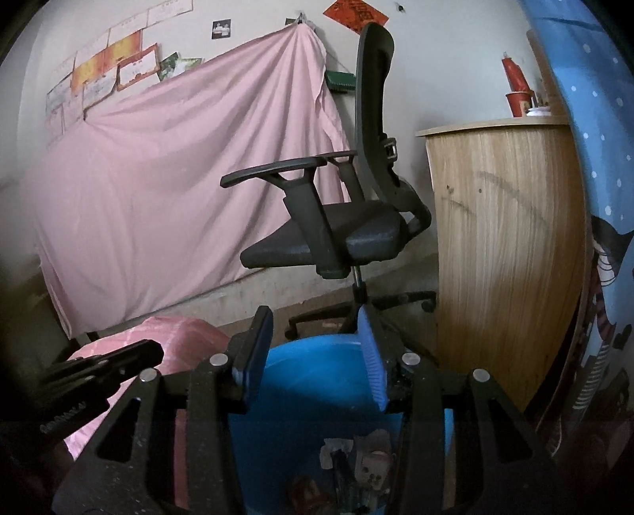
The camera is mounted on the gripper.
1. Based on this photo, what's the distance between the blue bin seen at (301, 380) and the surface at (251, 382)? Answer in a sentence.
They're about 27.7cm apart.
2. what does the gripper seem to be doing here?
maybe picking up or dropping small items
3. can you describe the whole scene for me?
a black two-jawed gripper is held open in a room with a black office chair and a light wood cabinet. a big pink cloth hangs against the white wall, with papers and cards stuck up above it. there's a blue container with a few small things in it below, and a blue patterned curtain on the right.
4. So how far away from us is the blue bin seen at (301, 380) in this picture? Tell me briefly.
Looks like 30.8cm.
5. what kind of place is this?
it looks like a lived-in room in a home, with white walls and an office chair.
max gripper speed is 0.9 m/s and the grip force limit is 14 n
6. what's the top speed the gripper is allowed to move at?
the gripper can move at up to 0.9 m/s.
